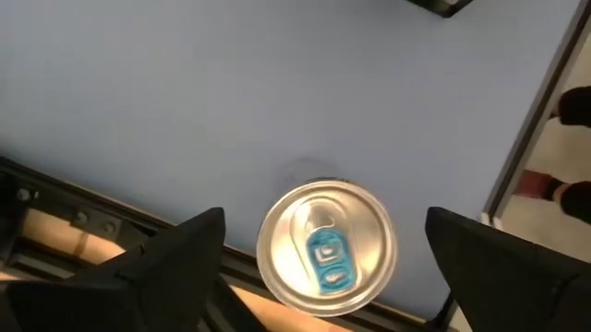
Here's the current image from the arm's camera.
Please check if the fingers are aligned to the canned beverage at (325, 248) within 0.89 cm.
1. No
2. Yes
1.
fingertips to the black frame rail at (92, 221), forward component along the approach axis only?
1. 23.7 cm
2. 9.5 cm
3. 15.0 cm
2.
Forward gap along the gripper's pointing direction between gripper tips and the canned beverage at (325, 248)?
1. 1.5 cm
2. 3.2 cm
1.
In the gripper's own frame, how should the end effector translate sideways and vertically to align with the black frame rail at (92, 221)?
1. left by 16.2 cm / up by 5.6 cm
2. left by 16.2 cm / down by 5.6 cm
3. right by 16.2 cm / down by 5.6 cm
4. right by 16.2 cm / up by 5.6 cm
2.
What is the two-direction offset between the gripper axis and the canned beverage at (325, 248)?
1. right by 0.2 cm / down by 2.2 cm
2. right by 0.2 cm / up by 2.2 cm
1.
